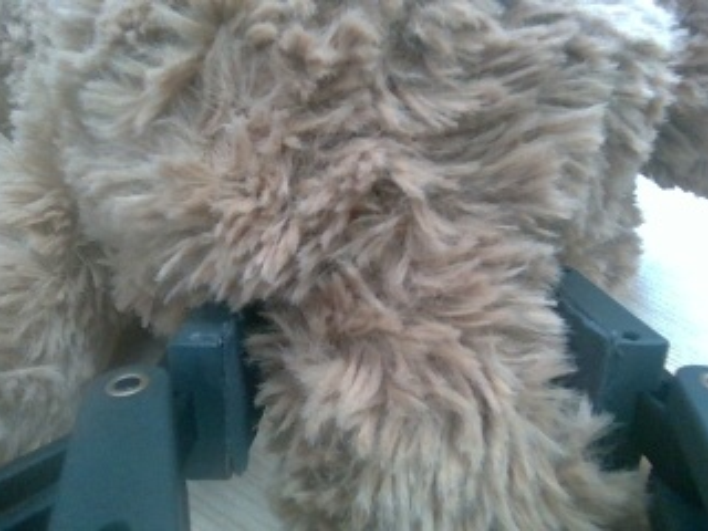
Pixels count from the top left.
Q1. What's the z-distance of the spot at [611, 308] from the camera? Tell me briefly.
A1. The camera is 0.080 m from the spot at [611, 308].

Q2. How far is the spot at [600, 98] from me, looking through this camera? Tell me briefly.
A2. Maybe 0.074 m.

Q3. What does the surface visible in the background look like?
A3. a pale, light-coloured flat surface

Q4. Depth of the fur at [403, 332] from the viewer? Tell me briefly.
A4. About 0.073 m from the camera.

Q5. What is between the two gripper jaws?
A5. part of a furry plush toy

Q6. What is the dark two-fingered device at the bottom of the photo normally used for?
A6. It is used for grasping and holding objects.

